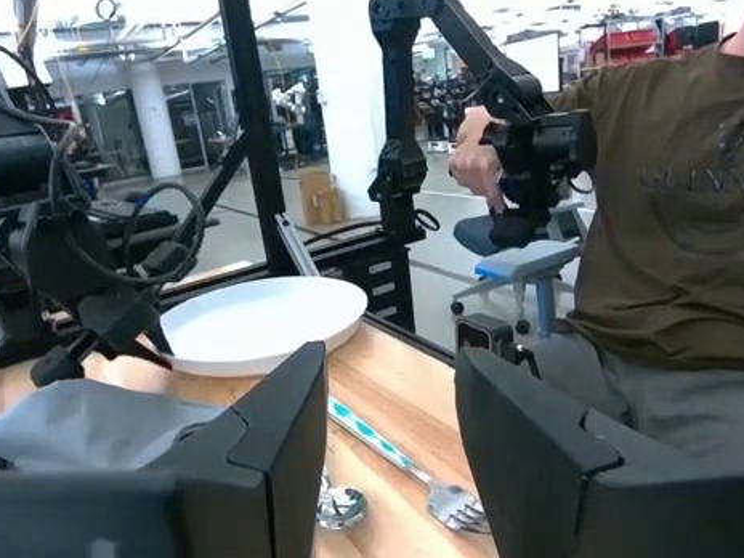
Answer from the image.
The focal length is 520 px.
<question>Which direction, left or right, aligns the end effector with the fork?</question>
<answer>right</answer>
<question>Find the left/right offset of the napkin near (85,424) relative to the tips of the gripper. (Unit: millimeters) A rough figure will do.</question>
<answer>left 212 millimeters</answer>
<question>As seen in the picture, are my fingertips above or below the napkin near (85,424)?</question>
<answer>above</answer>
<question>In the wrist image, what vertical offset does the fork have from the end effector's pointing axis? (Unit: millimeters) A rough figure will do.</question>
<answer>down 195 millimeters</answer>
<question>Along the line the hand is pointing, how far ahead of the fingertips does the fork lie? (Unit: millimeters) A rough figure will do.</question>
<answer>161 millimeters</answer>
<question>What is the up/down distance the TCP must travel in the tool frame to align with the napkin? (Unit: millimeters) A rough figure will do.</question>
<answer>down 190 millimeters</answer>
